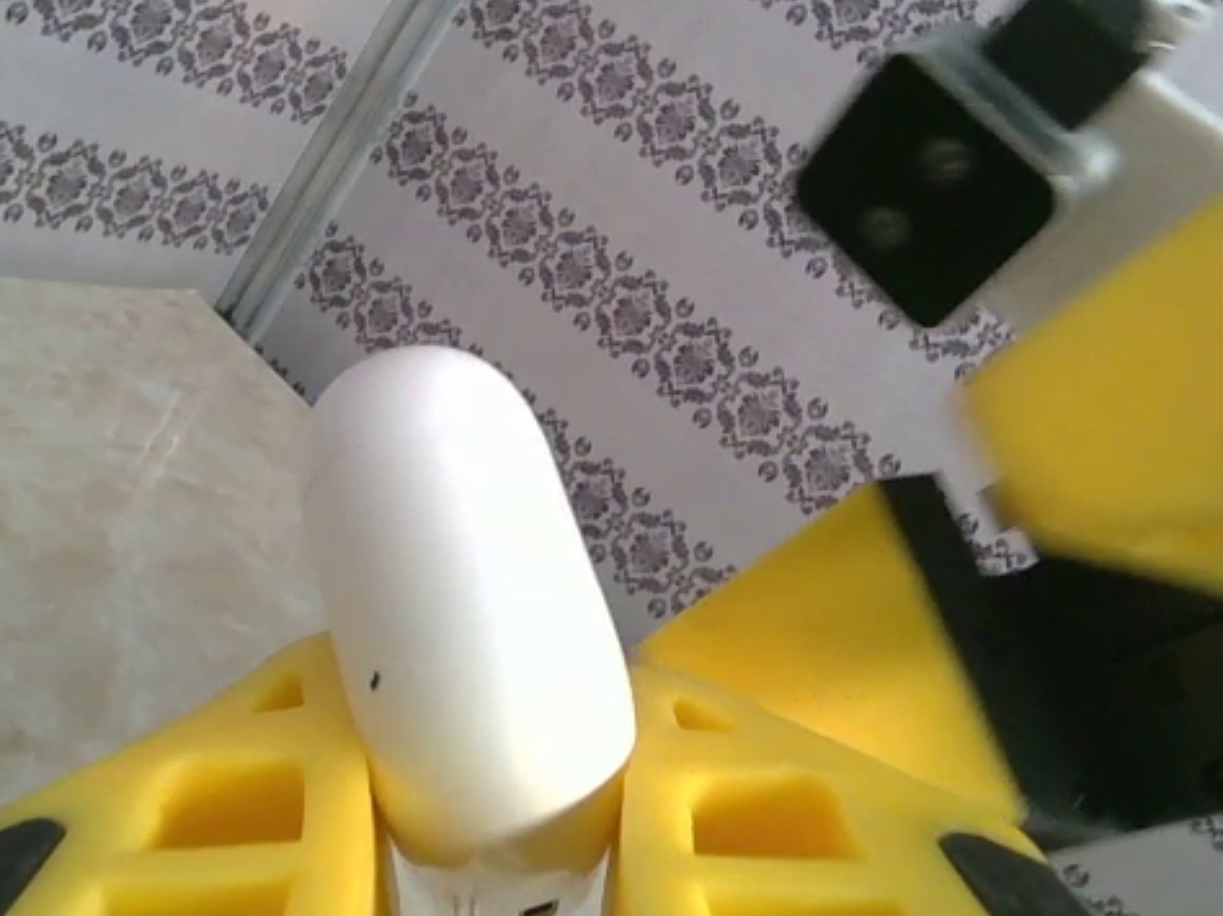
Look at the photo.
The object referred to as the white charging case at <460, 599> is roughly 0.045 meters long.
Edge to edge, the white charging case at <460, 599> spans 0.020 meters.
